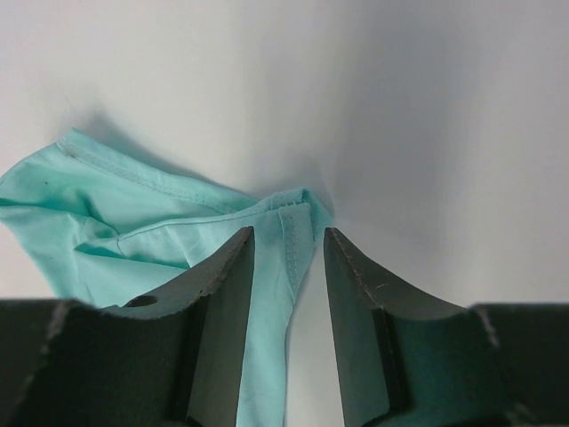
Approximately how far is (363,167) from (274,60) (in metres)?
0.067

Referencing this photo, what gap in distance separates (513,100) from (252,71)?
115 mm

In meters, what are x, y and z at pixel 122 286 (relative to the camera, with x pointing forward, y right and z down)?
(0.221, -0.104, 0.055)

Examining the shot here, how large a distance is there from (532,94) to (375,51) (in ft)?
0.206

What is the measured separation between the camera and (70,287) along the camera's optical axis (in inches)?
9.74

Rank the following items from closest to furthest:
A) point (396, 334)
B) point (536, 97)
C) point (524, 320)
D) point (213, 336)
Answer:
point (524, 320) → point (396, 334) → point (213, 336) → point (536, 97)

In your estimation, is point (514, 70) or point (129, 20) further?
point (129, 20)

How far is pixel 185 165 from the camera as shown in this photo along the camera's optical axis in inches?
8.05

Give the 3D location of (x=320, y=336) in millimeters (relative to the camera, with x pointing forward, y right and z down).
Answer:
(201, 20, 78)

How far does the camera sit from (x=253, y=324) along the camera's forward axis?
0.608 feet

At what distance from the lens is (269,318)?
7.27 inches

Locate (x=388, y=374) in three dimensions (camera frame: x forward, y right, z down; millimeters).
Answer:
(61, 18, 31)

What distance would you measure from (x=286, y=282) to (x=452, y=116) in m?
0.106

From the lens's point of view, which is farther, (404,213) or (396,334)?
(404,213)

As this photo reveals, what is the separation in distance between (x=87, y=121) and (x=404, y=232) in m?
0.211

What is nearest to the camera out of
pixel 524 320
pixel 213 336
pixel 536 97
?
pixel 524 320

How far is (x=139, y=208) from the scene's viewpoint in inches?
8.65

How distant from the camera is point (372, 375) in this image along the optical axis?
7.0cm

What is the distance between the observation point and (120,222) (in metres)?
0.231

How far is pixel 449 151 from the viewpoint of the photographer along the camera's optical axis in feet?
0.480

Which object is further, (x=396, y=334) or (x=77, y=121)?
(x=77, y=121)

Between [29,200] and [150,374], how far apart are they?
0.746ft

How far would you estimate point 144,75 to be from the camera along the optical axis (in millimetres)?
207
